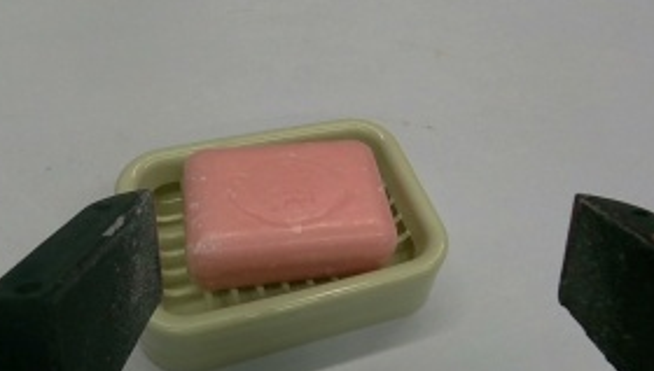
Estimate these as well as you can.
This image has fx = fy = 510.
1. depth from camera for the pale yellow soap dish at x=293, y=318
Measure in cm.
The camera is 18.0 cm from the pale yellow soap dish at x=293, y=318.
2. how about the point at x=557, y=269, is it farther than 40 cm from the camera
No.
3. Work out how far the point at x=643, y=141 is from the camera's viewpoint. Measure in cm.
Somewhere near 30.5 cm.
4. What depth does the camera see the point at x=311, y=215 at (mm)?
Around 182 mm.
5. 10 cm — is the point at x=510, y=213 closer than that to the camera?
No.
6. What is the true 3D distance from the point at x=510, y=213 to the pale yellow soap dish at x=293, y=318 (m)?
Roughly 0.132 m in a straight line.
